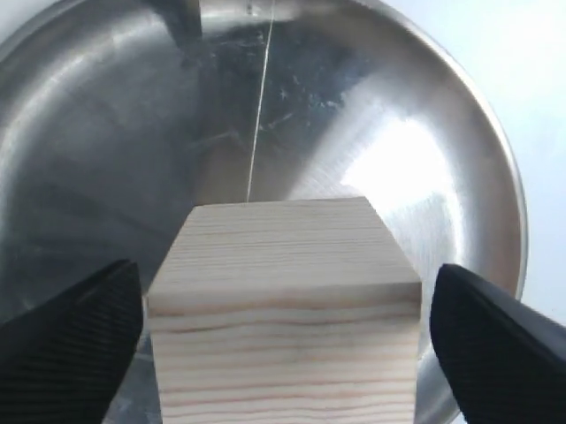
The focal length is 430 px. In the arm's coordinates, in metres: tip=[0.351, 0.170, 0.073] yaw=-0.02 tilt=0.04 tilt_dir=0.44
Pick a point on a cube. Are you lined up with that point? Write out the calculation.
Cube: pixel (283, 309)
Spot straight below the gripper: (287, 316)
Offset right in the image: about -0.002 m
Offset up in the image: about 0.008 m
Image right, in the arm's axes = (cos(yaw), sin(yaw)) = (cos(-0.02), sin(-0.02)) = (1.000, -0.020)
Image up, in the arm's axes = (-sin(yaw), cos(yaw)) = (0.020, 1.000)
Move = offset right * image right + offset up * image up = -0.002 * (1.000, -0.020) + 0.008 * (0.020, 1.000) = (-0.002, 0.008) m
New position = tip + move = (0.351, 0.170) + (-0.002, 0.008) = (0.349, 0.178) m
Length of the move = sqrt((-0.002)^2 + 0.008^2) = 0.008 m
Lined up (within 0.02 m)? 0.008 < 0.02, so yes
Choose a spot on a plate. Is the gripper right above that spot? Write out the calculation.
Plate: pixel (107, 132)
Spot straight below the gripper: (287, 316)
Offset right in the image: about -0.072 m
Offset up in the image: about 0.033 m
Image right, in the arm's axes = (cos(yaw), sin(yaw)) = (cos(-0.02), sin(-0.02)) = (1.000, -0.020)
Image up, in the arm's axes = (-sin(yaw), cos(yaw)) = (0.020, 1.000)
Move = offset right * image right + offset up * image up = -0.072 * (1.000, -0.020) + 0.033 * (0.020, 1.000) = (-0.071, 0.034) m
New position = tip + move = (0.351, 0.170) + (-0.071, 0.034) = (0.280, 0.204) m
Length of the move = sqrt((-0.071)^2 + 0.034^2) = 0.079 m
Lined up (within 0.02 m)? 0.079 >= 0.02, so no
